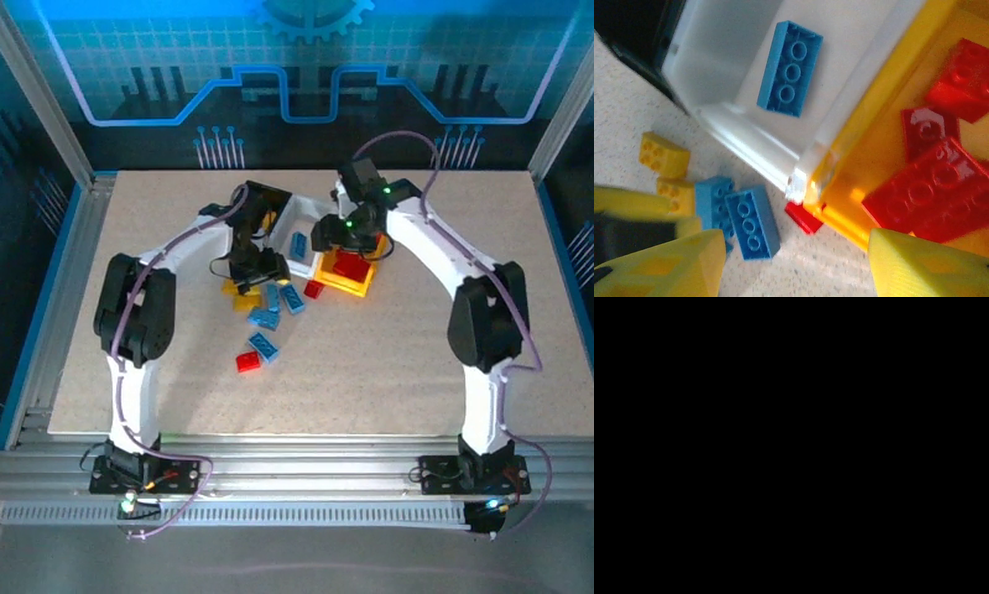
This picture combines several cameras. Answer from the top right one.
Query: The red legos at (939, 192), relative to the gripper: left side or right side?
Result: right
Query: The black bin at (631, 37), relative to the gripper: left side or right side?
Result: left
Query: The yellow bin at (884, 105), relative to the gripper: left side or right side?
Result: right
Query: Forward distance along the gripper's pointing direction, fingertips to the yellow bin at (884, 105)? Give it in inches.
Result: 1.9
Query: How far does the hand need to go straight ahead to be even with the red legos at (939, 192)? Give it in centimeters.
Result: 4.4
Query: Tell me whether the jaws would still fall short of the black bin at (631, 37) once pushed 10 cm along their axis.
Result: yes
